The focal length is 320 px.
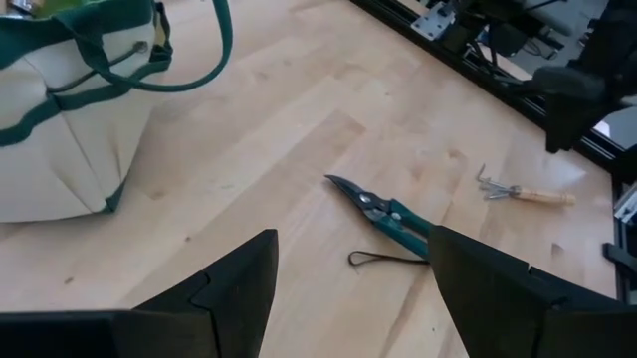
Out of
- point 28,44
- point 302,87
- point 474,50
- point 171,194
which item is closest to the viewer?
point 28,44

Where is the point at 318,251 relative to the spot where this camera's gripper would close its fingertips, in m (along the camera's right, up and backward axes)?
(-0.013, -0.046, -0.198)

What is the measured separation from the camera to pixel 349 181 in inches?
14.05

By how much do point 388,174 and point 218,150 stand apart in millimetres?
199

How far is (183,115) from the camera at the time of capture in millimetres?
348

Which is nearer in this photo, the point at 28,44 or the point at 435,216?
the point at 28,44

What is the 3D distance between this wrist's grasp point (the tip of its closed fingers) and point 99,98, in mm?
188

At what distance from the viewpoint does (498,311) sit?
0.233 feet

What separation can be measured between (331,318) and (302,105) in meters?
0.259

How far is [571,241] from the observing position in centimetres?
42.8

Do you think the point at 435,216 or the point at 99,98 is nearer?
the point at 99,98

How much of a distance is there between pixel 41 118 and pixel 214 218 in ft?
0.486

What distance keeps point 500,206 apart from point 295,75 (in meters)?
0.327

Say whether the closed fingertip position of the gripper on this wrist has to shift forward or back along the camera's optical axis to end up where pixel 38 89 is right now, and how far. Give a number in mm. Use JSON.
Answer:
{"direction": "forward", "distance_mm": 61}

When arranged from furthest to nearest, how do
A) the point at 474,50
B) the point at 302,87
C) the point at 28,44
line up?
the point at 474,50, the point at 302,87, the point at 28,44

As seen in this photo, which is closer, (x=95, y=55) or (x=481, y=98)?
(x=95, y=55)

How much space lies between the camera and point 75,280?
23.5cm

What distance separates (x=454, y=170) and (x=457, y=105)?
0.492ft

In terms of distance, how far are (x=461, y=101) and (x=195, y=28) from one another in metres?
0.426

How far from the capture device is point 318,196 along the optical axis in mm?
343

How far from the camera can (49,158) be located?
193 mm

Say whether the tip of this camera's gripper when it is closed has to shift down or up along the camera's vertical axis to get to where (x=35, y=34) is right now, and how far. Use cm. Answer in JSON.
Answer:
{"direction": "up", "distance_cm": 9.7}

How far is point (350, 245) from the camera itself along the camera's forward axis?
0.322 m

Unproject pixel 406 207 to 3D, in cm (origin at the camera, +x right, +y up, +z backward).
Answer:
(9.4, -2.7, -35.3)

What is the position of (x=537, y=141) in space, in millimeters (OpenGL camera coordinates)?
(368, 69, -542)

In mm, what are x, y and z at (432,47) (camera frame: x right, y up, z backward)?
(206, 251, -594)

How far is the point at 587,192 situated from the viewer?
1.657 feet
